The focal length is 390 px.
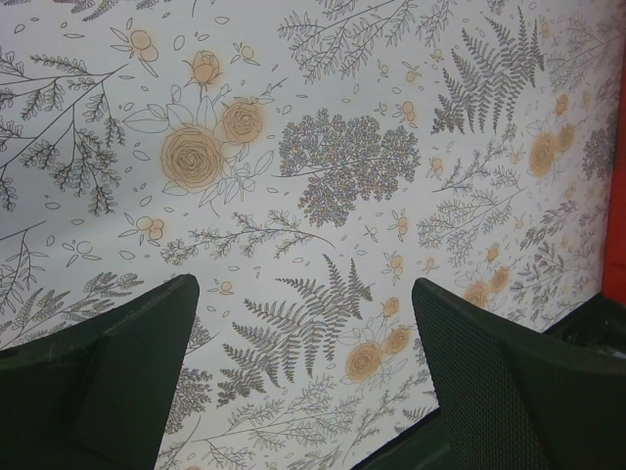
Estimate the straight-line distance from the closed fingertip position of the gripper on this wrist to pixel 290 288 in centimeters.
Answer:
15.5

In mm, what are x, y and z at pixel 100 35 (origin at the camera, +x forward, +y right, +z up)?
(209, -113, 112)

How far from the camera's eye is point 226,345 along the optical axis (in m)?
0.29

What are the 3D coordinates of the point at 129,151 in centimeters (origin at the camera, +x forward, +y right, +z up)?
(22.9, -10.5, 5.2)

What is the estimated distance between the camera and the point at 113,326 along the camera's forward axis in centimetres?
9.2

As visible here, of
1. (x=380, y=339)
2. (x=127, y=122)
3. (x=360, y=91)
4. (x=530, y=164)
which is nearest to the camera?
(x=127, y=122)

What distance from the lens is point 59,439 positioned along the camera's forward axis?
6.9cm

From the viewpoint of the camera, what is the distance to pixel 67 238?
224mm

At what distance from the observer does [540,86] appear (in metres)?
0.38

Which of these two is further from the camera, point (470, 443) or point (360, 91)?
point (360, 91)

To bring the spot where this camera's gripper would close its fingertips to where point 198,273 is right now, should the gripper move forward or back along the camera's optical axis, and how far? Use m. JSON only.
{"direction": "forward", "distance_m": 0.117}

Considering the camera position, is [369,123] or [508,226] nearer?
[369,123]

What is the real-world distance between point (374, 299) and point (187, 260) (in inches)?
6.71

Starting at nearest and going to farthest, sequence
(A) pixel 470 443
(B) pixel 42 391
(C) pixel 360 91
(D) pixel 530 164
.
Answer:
1. (B) pixel 42 391
2. (A) pixel 470 443
3. (C) pixel 360 91
4. (D) pixel 530 164

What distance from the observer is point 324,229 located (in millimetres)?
304

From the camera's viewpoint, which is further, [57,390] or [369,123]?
[369,123]

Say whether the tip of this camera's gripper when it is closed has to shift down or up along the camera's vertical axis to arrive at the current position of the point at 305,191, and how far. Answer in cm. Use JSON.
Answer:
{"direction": "up", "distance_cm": 5.3}

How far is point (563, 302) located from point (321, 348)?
370 millimetres

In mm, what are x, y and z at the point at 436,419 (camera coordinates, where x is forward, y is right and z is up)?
(435, 150, -207)

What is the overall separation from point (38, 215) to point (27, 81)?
72mm

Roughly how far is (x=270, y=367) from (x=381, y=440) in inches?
6.86

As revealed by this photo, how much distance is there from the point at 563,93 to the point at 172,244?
0.42 m

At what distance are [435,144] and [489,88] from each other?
7.9 cm

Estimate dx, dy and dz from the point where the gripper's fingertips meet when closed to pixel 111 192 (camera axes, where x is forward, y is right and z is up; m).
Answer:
(0.080, -0.116, 0.046)

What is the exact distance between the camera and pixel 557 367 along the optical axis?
64 mm

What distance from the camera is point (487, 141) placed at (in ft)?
1.20

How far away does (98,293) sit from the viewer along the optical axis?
239 millimetres
